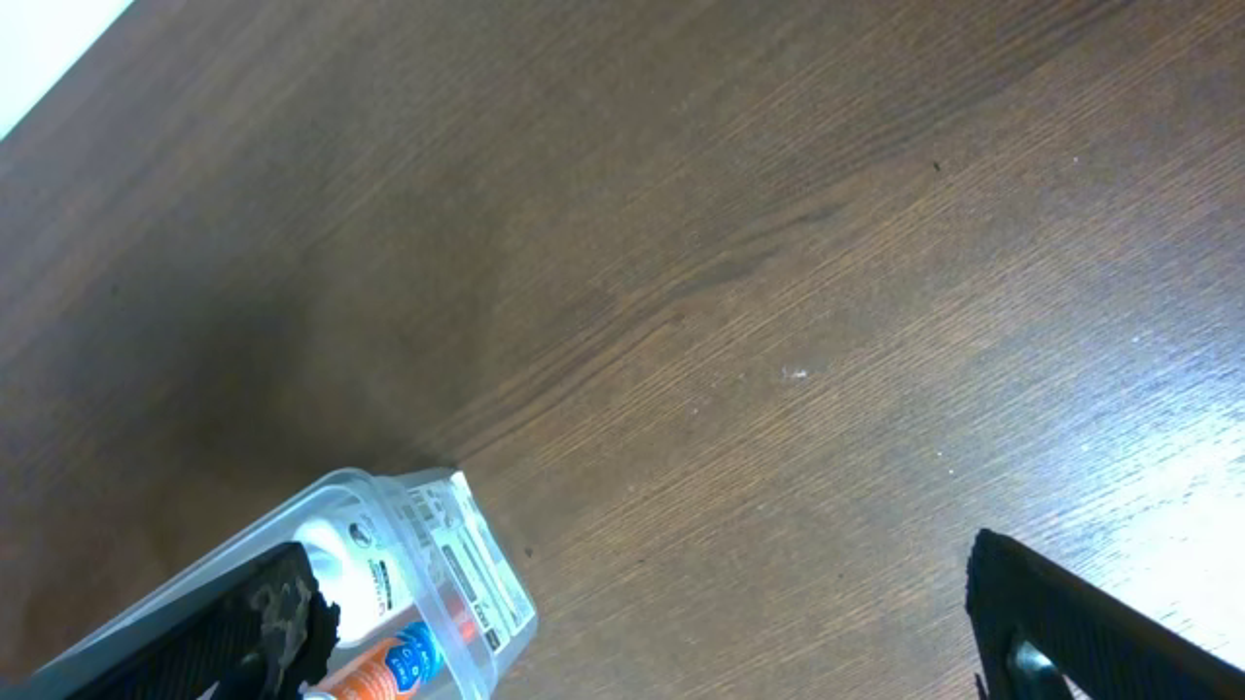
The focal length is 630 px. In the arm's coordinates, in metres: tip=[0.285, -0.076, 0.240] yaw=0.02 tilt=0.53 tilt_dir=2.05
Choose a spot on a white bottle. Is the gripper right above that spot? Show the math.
White bottle: pixel (356, 570)
Where the gripper would land: (737, 434)
Error right in the picture ≈ -0.165 m
Error up in the picture ≈ -0.059 m
Picture right, in the arm's axes = (cos(yaw), sin(yaw)) = (cos(0.02), sin(0.02)) = (1.000, 0.020)
Picture up, in the arm's axes = (-sin(yaw), cos(yaw)) = (-0.020, 1.000)
Move = error right · picture right + error up · picture up = -0.165 · (1.000, 0.020) + (-0.059) · (-0.020, 1.000) = (-0.164, -0.062) m
Goal = tip + move = (0.285, -0.076) + (-0.164, -0.062) = (0.121, -0.138) m
Length of the move = √((-0.164)² + (-0.062)²) = 0.175 m
Lined up (within 0.02 m)? 0.175 ≥ 0.02, so no
